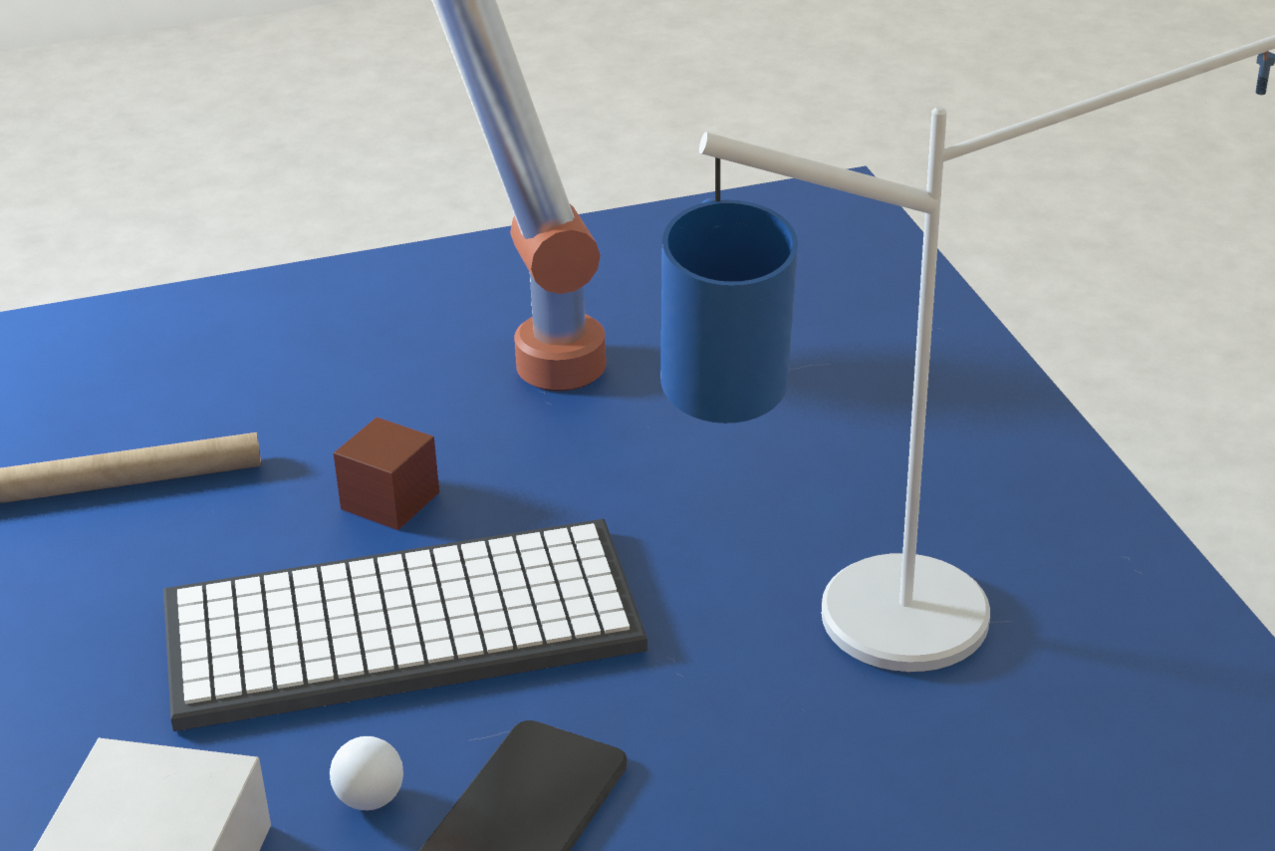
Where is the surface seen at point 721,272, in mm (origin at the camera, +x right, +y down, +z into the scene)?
(48, -88, 1167)

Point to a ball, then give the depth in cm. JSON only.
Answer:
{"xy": [367, 773], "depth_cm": 116.9}

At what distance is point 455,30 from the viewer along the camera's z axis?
138.1 centimetres

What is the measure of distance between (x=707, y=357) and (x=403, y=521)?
376 millimetres

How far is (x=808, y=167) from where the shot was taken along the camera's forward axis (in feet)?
3.683

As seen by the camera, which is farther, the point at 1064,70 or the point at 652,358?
the point at 1064,70

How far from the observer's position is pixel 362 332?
64.19 inches

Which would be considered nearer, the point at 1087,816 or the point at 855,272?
the point at 1087,816

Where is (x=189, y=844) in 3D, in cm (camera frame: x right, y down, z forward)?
(-24.3, 22.7, 110.0)

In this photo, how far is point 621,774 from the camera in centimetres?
121.0

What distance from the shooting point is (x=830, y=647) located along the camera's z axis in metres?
1.305

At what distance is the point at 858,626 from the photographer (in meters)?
1.299

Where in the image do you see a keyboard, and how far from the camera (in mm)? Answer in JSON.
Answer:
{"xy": [395, 623], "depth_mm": 1308}

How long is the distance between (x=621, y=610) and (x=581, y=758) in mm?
131

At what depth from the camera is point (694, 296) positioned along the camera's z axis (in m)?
1.094

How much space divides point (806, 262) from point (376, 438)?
456mm

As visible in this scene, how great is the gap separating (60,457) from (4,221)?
2.076 m

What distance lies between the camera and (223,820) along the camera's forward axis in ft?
3.654

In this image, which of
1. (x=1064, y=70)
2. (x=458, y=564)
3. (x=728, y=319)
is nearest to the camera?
(x=728, y=319)
